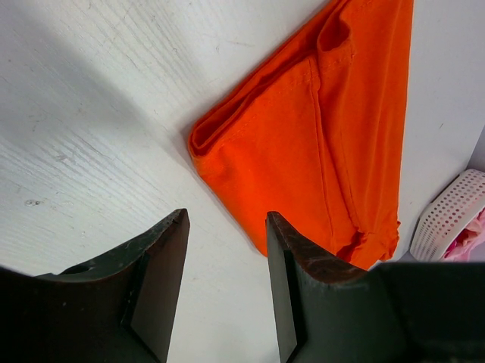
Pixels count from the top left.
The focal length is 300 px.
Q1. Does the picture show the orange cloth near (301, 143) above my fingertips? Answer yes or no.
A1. Yes

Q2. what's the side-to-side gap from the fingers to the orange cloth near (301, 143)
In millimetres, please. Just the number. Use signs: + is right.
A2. 60

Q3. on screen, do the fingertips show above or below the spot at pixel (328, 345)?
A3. Above

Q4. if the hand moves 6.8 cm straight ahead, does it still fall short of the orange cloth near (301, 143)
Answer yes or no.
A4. Yes

